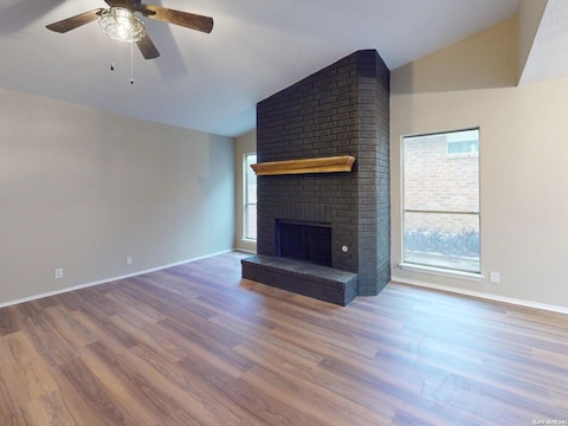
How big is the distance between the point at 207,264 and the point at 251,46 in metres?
3.42

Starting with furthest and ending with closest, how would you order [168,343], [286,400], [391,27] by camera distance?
[391,27] → [168,343] → [286,400]

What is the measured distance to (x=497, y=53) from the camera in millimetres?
3467

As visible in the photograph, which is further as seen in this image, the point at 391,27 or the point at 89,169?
the point at 89,169

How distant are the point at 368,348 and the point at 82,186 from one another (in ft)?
12.7

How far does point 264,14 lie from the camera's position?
2659mm

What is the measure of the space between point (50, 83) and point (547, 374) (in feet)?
17.1

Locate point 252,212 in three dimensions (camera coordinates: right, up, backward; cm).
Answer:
(-69, 1, -607)

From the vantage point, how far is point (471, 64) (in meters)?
3.62

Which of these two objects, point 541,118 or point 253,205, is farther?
point 253,205

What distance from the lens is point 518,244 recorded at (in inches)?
138

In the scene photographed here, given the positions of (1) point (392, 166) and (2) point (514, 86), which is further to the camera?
(1) point (392, 166)

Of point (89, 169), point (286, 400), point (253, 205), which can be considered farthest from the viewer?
point (253, 205)

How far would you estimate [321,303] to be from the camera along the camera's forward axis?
11.2 feet

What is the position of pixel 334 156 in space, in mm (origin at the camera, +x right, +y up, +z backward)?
(607, 706, -3758)

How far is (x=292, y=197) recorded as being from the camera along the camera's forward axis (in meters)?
4.29

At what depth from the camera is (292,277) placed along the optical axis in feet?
12.2

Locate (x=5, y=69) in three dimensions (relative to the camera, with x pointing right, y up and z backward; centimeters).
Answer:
(-283, 146, -270)

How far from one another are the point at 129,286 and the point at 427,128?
444 cm

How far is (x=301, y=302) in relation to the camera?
3423mm

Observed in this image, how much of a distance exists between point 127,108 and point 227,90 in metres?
1.43

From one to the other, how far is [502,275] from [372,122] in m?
2.29

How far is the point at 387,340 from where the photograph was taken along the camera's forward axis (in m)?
2.60
